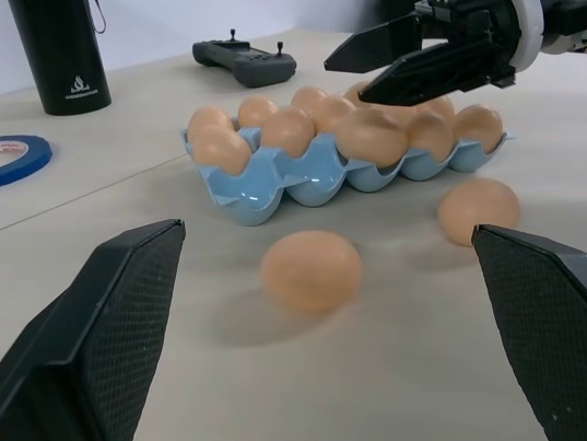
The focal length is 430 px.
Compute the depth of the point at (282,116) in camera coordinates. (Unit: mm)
330 millimetres
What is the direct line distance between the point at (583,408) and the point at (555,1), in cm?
27.1 centimetres
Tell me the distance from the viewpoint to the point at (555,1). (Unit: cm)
25.1 centimetres
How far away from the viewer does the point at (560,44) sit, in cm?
26.2 centimetres
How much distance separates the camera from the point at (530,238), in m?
0.085 metres
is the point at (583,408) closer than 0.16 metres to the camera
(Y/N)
Y
